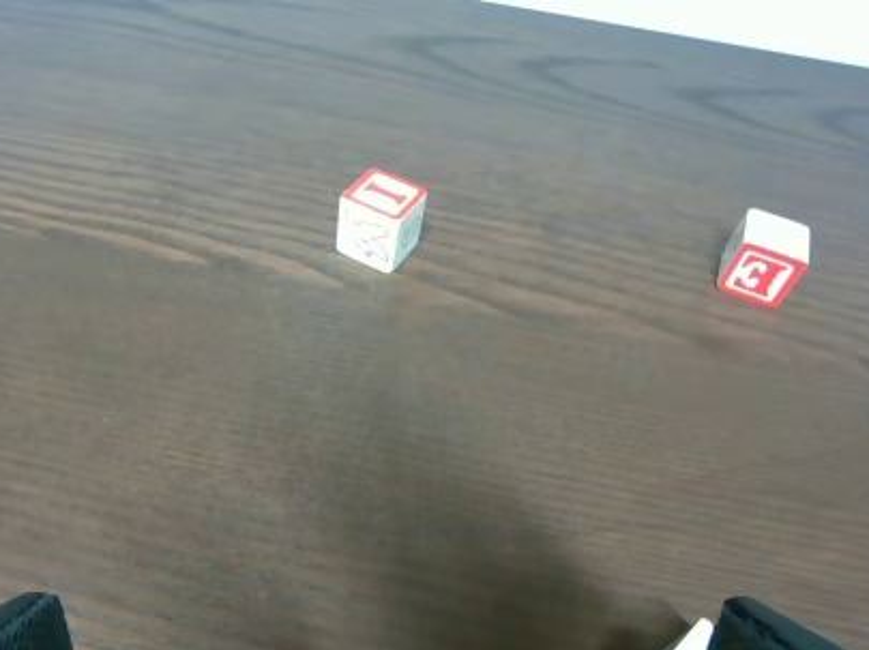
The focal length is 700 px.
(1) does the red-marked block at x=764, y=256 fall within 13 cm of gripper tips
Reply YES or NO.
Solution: NO
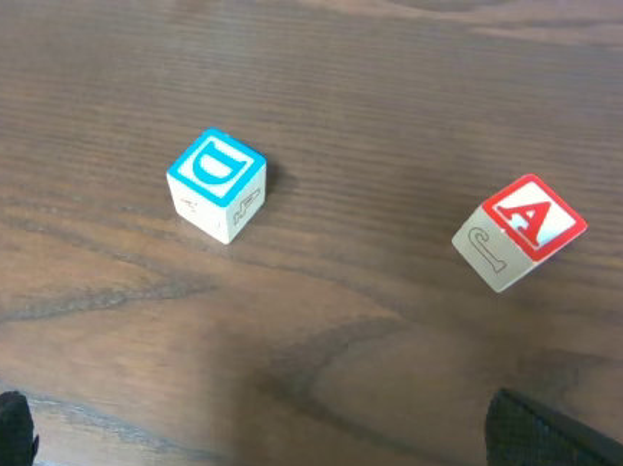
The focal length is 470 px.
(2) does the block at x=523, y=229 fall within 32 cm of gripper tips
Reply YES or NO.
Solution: YES
